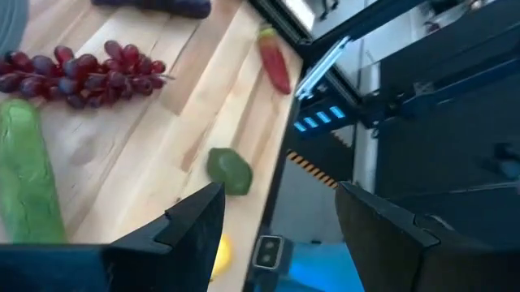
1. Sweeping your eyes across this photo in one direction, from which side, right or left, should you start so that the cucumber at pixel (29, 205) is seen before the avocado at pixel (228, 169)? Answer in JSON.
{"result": "left"}
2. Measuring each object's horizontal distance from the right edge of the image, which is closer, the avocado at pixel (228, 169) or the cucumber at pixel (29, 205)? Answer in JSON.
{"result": "the avocado"}
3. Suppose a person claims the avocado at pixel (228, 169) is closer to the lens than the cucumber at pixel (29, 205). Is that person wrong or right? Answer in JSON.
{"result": "wrong"}
